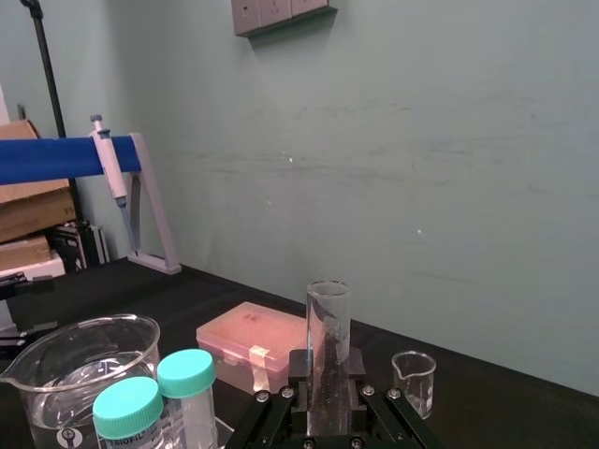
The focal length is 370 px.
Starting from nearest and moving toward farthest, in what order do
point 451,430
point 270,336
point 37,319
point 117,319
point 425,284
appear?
point 117,319
point 451,430
point 270,336
point 37,319
point 425,284

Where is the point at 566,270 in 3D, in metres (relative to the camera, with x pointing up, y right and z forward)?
(-0.065, 0.423, 0.586)

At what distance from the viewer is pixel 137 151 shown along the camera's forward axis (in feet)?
2.31

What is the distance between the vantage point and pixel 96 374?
10.81 inches

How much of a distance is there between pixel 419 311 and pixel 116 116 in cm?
124.6

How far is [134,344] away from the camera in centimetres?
30.3

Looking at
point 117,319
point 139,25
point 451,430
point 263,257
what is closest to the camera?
point 117,319

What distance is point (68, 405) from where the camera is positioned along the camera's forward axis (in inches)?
8.84

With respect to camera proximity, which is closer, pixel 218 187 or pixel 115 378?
pixel 115 378

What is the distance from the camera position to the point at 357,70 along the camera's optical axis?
0.73 metres

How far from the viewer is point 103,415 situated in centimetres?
18.8

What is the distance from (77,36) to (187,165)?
772mm

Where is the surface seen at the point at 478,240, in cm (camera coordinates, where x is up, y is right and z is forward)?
(-1.9, 31.6, 66.0)

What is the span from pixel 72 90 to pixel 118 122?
1.238 ft

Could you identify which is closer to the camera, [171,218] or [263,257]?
[263,257]

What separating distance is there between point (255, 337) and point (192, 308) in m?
0.23

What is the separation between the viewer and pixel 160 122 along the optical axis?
118.4 centimetres

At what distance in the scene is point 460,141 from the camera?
2.097ft

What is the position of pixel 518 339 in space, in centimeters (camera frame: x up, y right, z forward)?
(-19.5, 38.8, 65.6)

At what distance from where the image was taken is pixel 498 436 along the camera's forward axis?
0.32 m

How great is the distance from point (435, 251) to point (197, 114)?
761 millimetres

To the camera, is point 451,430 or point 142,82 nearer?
point 451,430

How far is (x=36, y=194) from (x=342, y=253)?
1.41 m
